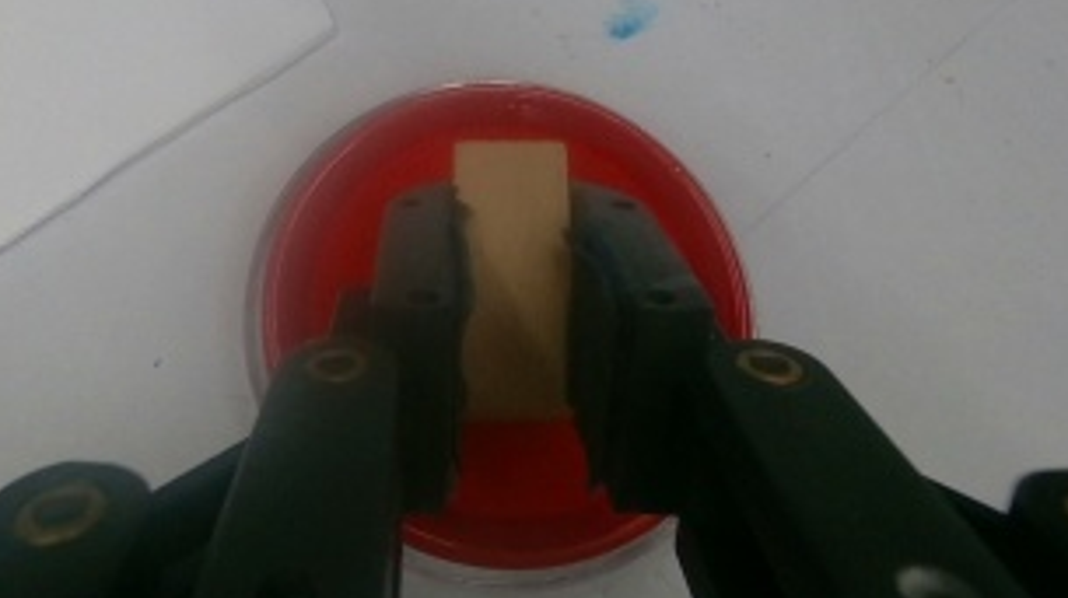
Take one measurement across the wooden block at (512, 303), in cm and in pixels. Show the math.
Actual size ≈ 3.5 cm
Edges: (512, 141), (512, 417)
Apparent size = 417 - 141 = 276 px
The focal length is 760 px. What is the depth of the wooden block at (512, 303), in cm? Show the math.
Depth = focal length × actual size / apparent size = 760 × 3.5 / 276 = 9.6 cm
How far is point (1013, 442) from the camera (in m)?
0.133
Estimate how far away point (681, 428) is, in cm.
7.7
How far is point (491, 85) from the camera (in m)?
0.129
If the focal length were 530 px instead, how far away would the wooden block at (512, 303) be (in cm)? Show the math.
Depth = focal length × actual size / apparent size = 530 × 3.5 / 276 = 6.7 cm
